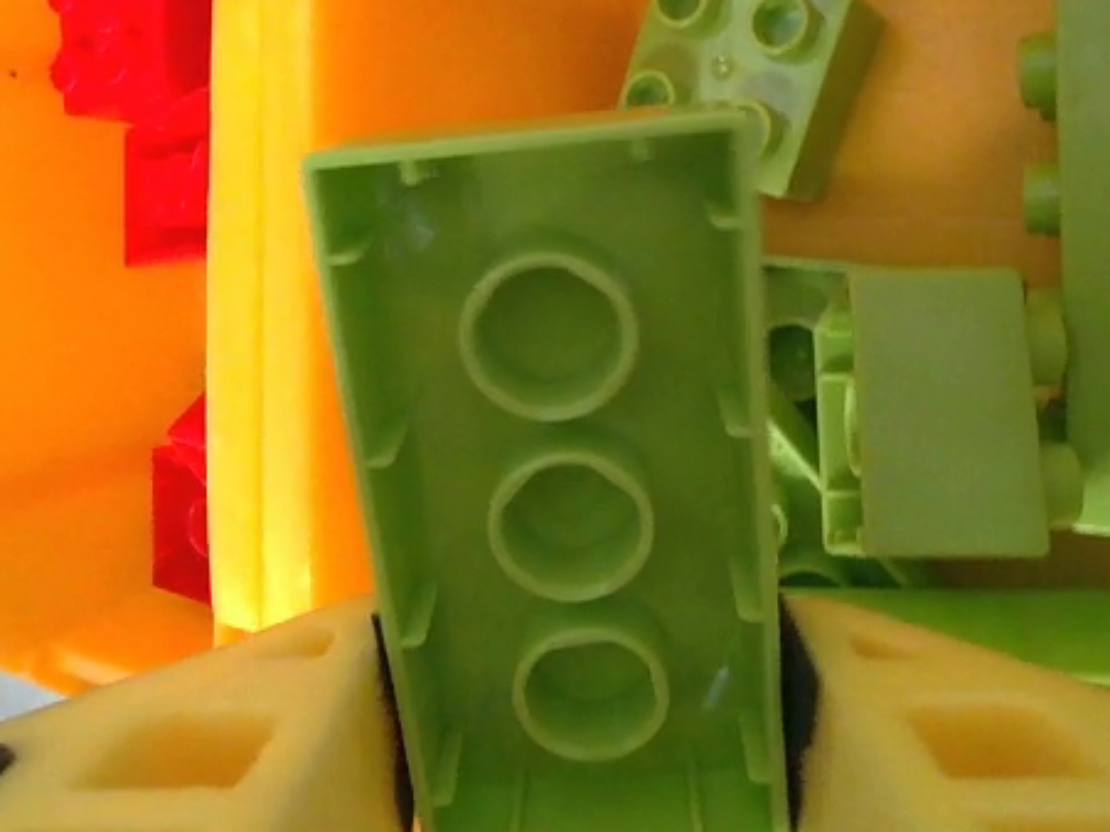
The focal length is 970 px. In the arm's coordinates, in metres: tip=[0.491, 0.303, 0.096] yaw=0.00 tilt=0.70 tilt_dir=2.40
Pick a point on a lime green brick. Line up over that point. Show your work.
Lime green brick: pixel (564, 466)
Spot straight below the gripper: (597, 644)
Gap right in the picture ~ 0.004 m
Gap up in the picture ~ 0.019 m
Picture right, in the arm's axes = (cos(yaw), sin(yaw)) = (cos(0.00), sin(0.00)) = (1.000, 0.000)
Picture up, in the arm's axes = (-sin(yaw), cos(yaw)) = (0.000, 1.000)
Move = gap right * picture right + gap up * picture up = 0.004 * (1.000, 0.000) + 0.019 * (0.000, 1.000) = (0.004, 0.019) m
Goal = tip + move = (0.491, 0.303) + (0.004, 0.019) = (0.495, 0.322) m
Distance to move = sqrt(0.004**2 + 0.019**2) = 0.019 m
Already lined up (within 0.02 m)? 0.019 < 0.02, so yes
